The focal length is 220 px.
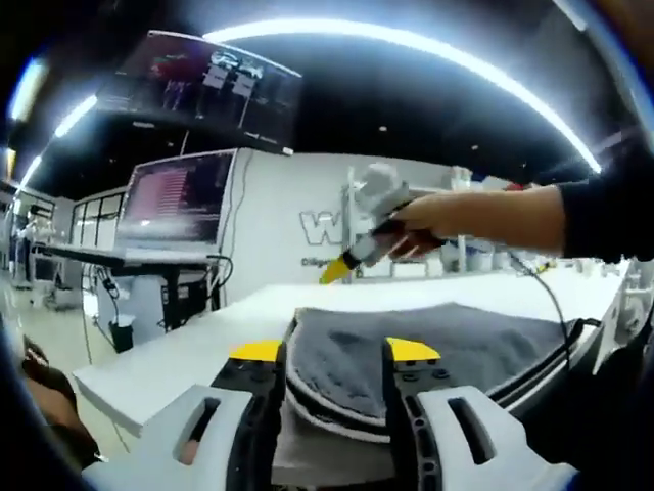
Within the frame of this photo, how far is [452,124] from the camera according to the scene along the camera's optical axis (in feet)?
7.890

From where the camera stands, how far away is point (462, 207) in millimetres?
249

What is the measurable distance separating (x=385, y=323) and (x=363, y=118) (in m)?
2.826

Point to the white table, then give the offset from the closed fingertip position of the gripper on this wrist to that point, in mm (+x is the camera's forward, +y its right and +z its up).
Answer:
(164,358), offset (37, -181, -74)

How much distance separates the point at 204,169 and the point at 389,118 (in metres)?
2.763

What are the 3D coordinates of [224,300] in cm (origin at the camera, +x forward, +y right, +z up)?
(263.4, -144.1, -74.7)

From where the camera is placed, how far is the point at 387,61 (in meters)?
1.610

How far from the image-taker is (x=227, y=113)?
442 mm

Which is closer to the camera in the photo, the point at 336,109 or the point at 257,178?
the point at 336,109

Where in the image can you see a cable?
[555, 301]

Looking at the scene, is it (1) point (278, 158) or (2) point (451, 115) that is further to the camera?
(1) point (278, 158)

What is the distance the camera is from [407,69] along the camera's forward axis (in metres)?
1.668

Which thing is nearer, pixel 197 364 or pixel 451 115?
pixel 197 364

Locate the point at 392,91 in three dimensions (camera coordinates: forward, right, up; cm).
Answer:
(202.0, 73.5, 180.8)

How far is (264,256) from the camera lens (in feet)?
9.349

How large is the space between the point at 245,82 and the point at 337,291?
875mm

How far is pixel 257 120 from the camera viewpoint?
501 mm

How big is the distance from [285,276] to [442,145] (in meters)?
3.126

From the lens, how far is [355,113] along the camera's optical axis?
241.4 cm
